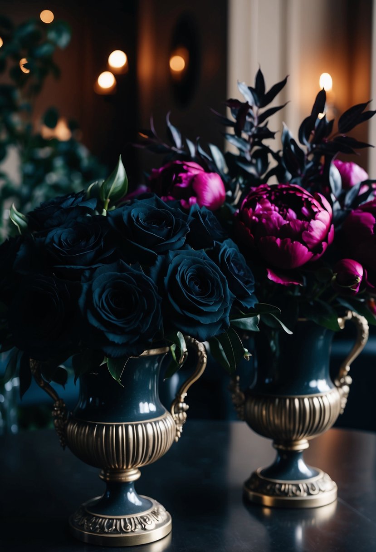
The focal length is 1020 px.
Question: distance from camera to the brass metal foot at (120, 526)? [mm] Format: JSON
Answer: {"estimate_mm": 1134}

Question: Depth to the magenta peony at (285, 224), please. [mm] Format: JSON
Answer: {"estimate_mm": 1155}

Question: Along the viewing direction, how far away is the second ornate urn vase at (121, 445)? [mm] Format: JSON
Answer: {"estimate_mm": 1123}

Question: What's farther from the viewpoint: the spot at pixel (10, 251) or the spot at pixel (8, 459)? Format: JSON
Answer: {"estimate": "spot at pixel (8, 459)"}

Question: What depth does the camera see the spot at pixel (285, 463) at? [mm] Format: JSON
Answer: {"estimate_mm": 1296}

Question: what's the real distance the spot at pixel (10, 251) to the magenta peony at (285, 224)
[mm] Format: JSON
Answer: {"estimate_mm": 308}

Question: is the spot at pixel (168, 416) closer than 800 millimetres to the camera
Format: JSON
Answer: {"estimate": false}

